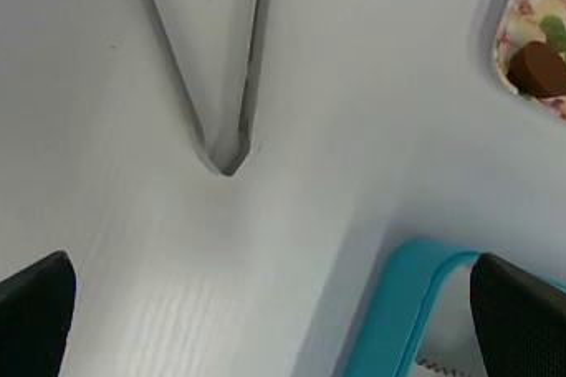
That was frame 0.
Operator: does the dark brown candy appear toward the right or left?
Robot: Right
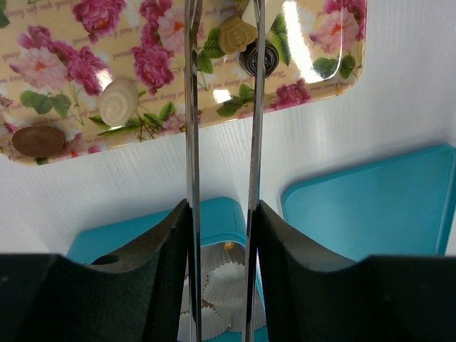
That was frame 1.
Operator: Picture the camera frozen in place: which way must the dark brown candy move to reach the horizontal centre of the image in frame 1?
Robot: Right
